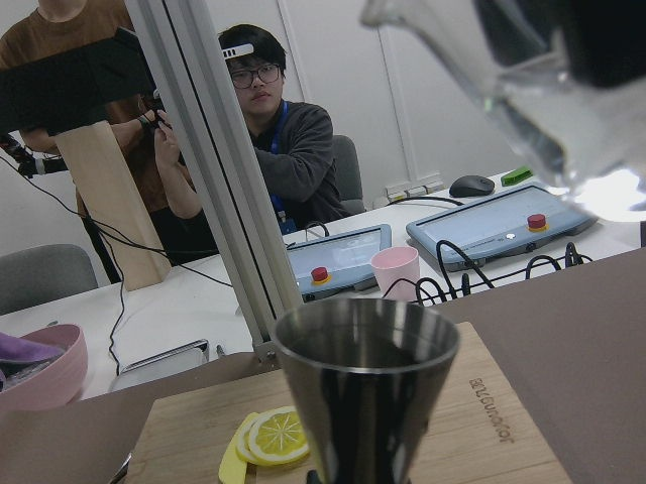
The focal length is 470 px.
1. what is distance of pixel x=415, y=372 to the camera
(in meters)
0.105
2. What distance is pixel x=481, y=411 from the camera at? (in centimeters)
35.3
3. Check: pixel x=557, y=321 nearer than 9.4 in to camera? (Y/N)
N
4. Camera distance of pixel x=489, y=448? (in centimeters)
32.2
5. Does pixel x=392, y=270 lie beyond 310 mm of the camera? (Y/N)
Y
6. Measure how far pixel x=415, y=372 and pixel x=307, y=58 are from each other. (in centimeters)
229.4
